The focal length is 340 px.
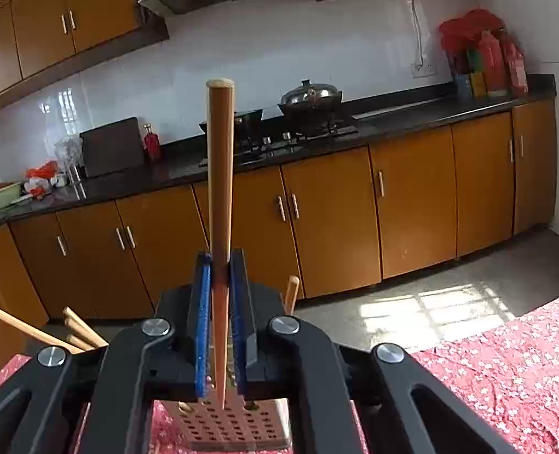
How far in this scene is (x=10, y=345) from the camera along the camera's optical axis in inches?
51.08

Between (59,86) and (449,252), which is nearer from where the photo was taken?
(449,252)

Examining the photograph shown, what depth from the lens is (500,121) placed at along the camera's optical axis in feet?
4.231

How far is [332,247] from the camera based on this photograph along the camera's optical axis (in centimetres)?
150.3

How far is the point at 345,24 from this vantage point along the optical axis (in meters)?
1.629

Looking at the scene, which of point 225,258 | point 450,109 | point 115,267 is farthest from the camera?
point 115,267

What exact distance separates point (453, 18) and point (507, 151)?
3.067 feet

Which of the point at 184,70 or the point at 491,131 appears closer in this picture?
the point at 491,131

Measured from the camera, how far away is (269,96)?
1.771 meters

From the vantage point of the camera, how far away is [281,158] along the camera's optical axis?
1342 millimetres

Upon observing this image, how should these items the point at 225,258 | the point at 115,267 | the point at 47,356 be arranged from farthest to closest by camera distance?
1. the point at 115,267
2. the point at 225,258
3. the point at 47,356

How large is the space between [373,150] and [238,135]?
0.614 metres

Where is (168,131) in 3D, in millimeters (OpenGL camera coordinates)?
(-640, 549, -1830)

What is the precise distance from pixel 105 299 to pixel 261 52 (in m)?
1.597

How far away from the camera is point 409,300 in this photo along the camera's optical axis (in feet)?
4.835

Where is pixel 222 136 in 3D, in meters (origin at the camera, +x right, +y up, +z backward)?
(-0.014, 0.022, -0.081)

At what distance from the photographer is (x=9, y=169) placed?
6.206 ft

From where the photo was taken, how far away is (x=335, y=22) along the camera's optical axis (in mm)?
1623

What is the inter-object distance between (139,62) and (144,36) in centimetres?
25.9

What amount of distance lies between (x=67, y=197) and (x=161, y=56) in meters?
0.964

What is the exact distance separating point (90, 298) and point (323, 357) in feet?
6.171

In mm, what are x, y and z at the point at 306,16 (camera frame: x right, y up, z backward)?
(195, 1142, -1610)
